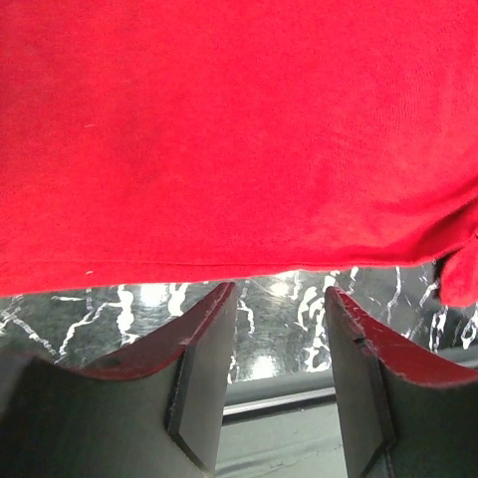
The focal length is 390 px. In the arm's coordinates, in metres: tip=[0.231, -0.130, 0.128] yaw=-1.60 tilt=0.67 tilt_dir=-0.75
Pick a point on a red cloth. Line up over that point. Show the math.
Red cloth: at (162, 141)
Where the gripper would land: (197, 211)
Gap right in the picture ≈ -0.016 m
Gap up in the picture ≈ 0.044 m
Picture right, in the arm's axes = (cos(yaw), sin(yaw)) = (cos(-1.60), sin(-1.60)) = (-0.029, -1.000)
Picture up, in the arm's axes = (-sin(yaw), cos(yaw)) = (1.000, -0.029)
Move = gap right × picture right + gap up × picture up = -0.016 × (-0.029, -1.000) + 0.044 × (1.000, -0.029) = (0.044, 0.015) m
New position = tip + move = (0.231, -0.130) + (0.044, 0.015) = (0.275, -0.115) m
Distance to move = √(0.044² + 0.015²) = 0.046 m
Lined up before moving (within 0.02 m)? 0.046 ≥ 0.02, so no
